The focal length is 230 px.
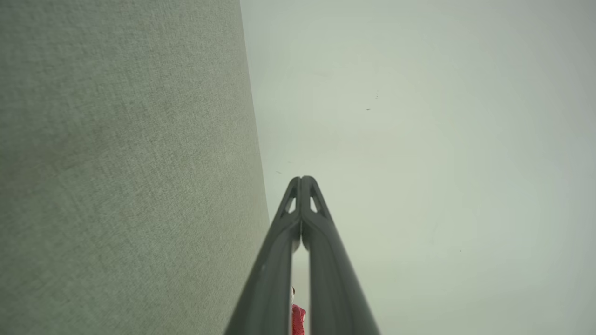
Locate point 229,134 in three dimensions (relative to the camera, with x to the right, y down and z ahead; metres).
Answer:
(-0.107, -0.067, 0.351)

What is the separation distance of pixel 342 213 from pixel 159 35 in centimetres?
62.3

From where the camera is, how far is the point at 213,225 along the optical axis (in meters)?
0.28

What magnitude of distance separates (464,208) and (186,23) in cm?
75.6

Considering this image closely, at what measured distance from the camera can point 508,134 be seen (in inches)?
20.80

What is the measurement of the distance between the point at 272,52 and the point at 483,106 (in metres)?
0.52

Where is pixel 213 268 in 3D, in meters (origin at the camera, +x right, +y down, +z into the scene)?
(-0.105, 0.114, 0.279)

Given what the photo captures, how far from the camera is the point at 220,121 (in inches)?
12.41

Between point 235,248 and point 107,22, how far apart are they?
309 mm

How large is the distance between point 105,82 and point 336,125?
534 millimetres

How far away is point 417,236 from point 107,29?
78.0 centimetres

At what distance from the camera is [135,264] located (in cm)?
16.2

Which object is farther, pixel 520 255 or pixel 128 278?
pixel 520 255

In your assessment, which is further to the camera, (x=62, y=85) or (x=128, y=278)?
(x=128, y=278)

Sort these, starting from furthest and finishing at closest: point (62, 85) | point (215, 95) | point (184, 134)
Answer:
point (215, 95) → point (184, 134) → point (62, 85)

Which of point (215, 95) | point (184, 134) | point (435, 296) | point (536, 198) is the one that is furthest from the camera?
point (435, 296)

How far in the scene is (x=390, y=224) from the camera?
0.68 m

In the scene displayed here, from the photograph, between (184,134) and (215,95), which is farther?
(215,95)

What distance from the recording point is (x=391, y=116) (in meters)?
0.59

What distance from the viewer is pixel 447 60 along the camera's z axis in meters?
0.49

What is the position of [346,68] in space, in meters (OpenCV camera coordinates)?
(0.120, -0.270, 0.551)

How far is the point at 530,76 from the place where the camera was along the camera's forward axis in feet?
1.52

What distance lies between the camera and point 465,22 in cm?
45.7
